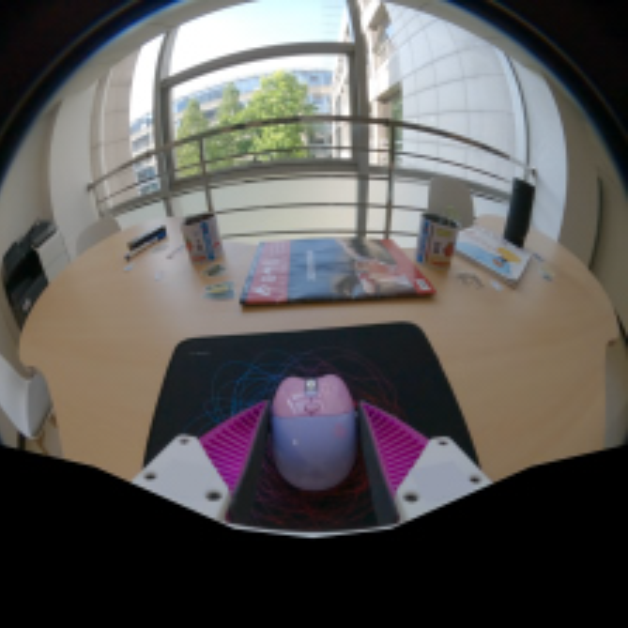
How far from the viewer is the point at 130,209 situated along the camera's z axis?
160.9 centimetres

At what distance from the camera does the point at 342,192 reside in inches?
62.64

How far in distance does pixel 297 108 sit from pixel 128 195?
5.354ft

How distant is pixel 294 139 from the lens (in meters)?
1.350

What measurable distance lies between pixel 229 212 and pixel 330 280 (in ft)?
5.337

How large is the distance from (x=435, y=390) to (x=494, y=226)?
783 millimetres

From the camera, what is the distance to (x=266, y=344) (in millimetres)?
269

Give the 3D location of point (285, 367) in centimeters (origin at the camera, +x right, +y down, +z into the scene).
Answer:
(-2.8, 5.4, 24.5)

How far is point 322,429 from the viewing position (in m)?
0.149

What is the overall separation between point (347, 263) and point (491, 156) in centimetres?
199.9

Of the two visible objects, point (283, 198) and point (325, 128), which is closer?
point (325, 128)

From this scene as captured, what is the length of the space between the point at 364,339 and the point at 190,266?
1.185 ft

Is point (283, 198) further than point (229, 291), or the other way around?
point (283, 198)

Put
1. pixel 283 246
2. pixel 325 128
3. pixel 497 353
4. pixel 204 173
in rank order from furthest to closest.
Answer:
pixel 204 173 → pixel 325 128 → pixel 283 246 → pixel 497 353

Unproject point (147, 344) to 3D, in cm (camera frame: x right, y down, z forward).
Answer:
(-22.1, 4.1, 27.2)

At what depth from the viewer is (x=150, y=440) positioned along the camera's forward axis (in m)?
0.171

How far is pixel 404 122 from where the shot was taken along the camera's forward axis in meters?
1.139

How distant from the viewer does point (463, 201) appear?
3.687ft

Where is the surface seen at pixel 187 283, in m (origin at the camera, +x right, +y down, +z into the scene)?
(-0.219, -0.054, 0.385)

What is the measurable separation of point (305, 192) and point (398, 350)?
1623 millimetres

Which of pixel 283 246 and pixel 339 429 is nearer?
pixel 339 429

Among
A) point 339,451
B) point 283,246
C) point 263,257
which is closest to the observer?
point 339,451

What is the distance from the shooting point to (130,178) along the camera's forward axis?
4.660 feet
